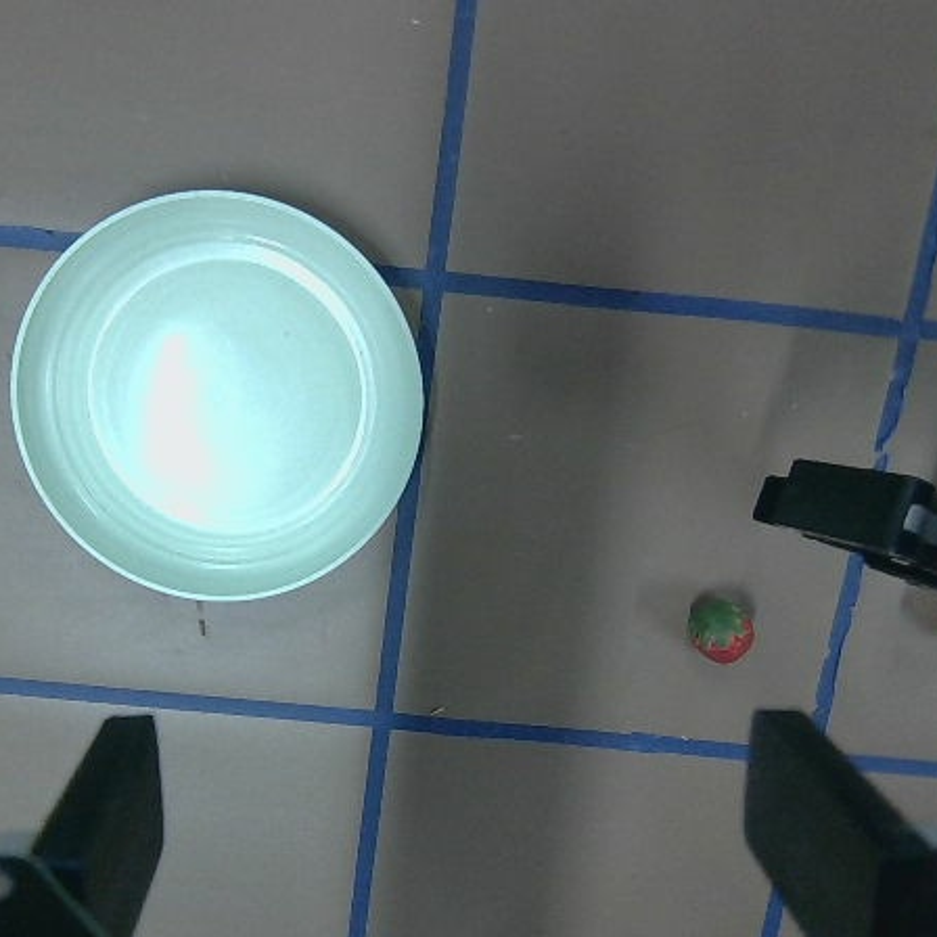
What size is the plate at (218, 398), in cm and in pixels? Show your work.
Physical span ≈ 19.4 cm
Opposite edges: (11, 395), (421, 395)
Span in the image = 421 - 11 = 410 px
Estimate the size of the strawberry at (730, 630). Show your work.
Physical span ≈ 3.1 cm
Opposite edges: (689, 630), (753, 630)
Span in the image = 753 - 689 = 64 px
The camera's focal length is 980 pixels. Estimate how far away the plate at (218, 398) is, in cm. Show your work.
Distance from the camera = focal length · physical span / span in the image = 980 · 19.4 / 410 = 46.4 cm
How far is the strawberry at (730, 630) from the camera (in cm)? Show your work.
Distance from the camera = focal length · physical span / span in the image = 980 · 3.1 / 64 = 47.5 cm
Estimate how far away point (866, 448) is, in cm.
49.5
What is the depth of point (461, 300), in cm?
47.6
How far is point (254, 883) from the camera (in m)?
0.553
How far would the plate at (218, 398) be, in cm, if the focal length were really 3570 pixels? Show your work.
Distance from the camera = focal length · physical span / span in the image = 3570 · 19.4 / 410 = 168.9 cm
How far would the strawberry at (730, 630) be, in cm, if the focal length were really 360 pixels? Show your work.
Distance from the camera = focal length · physical span / span in the image = 360 · 3.1 / 64 = 17.4 cm
